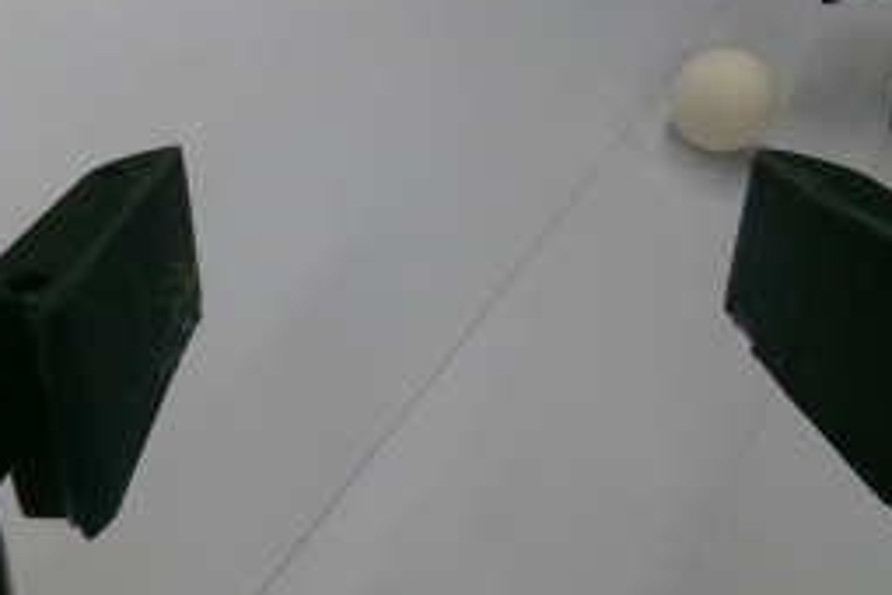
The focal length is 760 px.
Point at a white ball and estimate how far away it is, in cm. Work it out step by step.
Pixel: (729, 78)
Endpoints: (673, 99), (778, 99)
Size in pixels = 778 - 673 = 105 px
Real size ≈ 3.8 cm
Depth = focal length × real size / size in pixels = 760 × 3.8 / 105 = 27.5 cm
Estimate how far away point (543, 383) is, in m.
0.240
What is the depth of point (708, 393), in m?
0.245
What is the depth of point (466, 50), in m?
0.333
